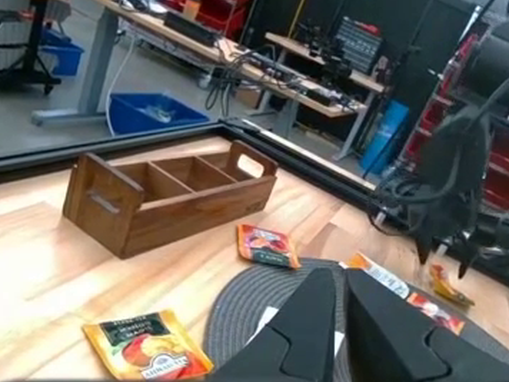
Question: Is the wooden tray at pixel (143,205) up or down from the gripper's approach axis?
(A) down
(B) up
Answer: (A)

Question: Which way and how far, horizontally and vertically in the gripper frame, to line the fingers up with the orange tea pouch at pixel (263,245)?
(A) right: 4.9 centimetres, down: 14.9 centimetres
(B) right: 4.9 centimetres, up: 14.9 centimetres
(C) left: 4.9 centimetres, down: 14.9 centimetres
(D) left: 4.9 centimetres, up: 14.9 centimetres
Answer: (C)

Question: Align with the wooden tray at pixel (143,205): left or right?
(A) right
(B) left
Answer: (B)

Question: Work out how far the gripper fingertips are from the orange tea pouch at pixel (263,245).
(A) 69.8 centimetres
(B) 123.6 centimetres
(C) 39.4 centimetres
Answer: (C)

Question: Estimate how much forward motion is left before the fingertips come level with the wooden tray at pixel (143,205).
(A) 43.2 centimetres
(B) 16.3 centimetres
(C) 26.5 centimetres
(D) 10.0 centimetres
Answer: (C)

